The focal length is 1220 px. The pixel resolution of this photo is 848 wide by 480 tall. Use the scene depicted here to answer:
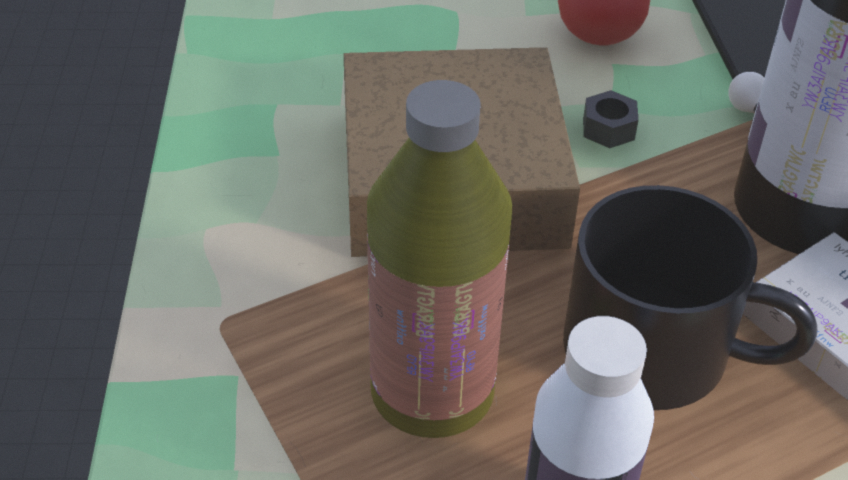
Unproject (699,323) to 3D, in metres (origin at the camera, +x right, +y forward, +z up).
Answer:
(0.129, 0.572, -0.039)

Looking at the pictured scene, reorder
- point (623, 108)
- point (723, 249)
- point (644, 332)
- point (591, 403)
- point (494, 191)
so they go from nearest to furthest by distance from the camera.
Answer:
1. point (591, 403)
2. point (494, 191)
3. point (644, 332)
4. point (723, 249)
5. point (623, 108)

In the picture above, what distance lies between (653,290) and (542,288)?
0.061 m

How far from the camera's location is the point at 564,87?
31.54 inches

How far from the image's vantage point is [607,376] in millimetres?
461

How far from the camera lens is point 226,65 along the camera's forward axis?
811 mm

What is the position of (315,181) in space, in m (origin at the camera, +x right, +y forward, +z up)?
(-0.065, 0.734, 0.035)

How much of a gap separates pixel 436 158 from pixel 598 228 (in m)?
0.157

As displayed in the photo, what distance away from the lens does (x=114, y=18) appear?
2.336 m

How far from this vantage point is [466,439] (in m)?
0.604

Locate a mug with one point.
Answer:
(677, 270)

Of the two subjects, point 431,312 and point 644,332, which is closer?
point 431,312

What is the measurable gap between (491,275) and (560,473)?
0.091 m

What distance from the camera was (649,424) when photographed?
1.616ft

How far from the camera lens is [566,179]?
666 millimetres

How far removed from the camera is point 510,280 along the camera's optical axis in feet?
2.227

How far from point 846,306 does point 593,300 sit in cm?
14.9

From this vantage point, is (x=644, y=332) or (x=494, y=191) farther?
(x=644, y=332)

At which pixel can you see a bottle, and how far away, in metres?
(593, 408), 0.475 metres
